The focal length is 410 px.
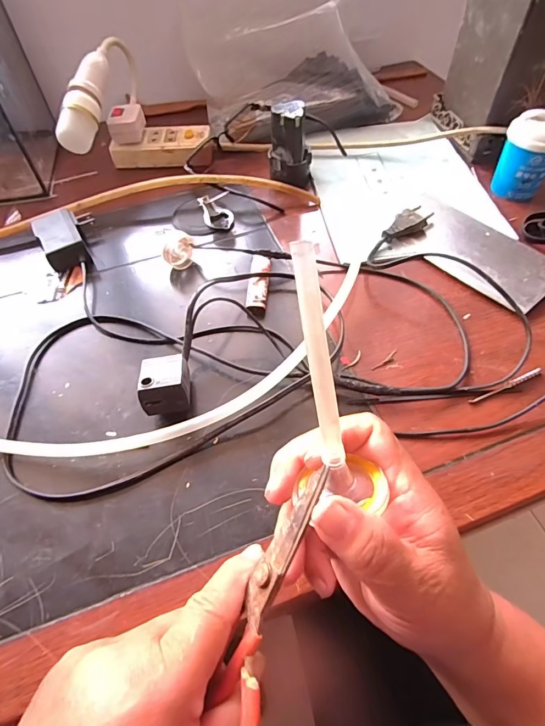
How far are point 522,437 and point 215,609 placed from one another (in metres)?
0.25

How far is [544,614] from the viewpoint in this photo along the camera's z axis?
933mm

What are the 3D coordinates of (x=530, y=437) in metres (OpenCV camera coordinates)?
(0.195, 0.057, 0.309)

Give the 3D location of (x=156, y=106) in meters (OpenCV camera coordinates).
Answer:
(-0.170, -0.378, 0.604)

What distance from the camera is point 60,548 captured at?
0.908 feet

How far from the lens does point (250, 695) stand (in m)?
0.17

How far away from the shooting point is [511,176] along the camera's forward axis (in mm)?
451

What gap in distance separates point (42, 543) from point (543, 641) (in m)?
0.31

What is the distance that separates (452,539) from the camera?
199 millimetres

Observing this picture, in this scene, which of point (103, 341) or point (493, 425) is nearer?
point (493, 425)

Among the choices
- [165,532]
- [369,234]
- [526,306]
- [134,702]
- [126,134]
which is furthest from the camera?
[126,134]

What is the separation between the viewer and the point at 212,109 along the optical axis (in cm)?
56.3

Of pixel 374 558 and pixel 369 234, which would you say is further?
pixel 369 234

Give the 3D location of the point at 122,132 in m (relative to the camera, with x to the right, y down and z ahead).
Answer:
(-0.183, -0.281, 0.499)

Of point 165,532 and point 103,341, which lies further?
point 103,341

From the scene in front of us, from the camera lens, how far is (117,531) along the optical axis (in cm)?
28.3

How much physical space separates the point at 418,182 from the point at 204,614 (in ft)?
1.59

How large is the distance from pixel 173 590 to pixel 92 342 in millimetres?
225

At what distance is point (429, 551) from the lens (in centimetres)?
19.7

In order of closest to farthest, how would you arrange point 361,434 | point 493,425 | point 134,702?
point 134,702, point 361,434, point 493,425

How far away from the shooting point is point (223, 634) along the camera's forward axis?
0.18 m

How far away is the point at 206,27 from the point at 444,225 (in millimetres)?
418

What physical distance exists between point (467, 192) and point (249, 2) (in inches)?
15.60
